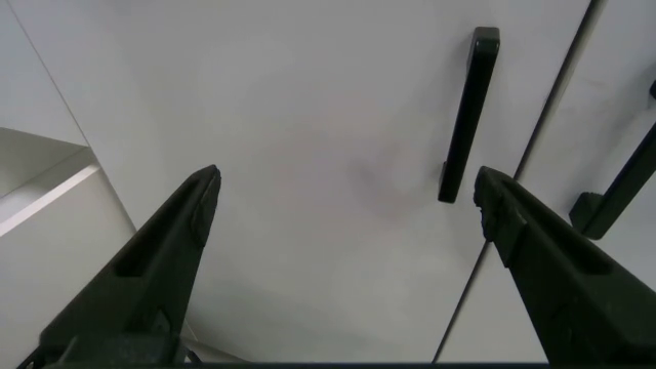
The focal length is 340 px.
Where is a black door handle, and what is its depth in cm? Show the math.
Position in the image: (468, 113)
Edge pixels: (449, 202), (488, 28)
Apparent size = sqrt((488 - 449)^2 + (202 - 28)^2) = 178 px
Real size ≈ 10.0 cm
Depth = focal length * real size / apparent size = 340 * 10.0 / 178 = 19.1 cm
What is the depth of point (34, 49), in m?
0.282
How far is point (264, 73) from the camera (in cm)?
22.0
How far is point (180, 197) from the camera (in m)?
0.101
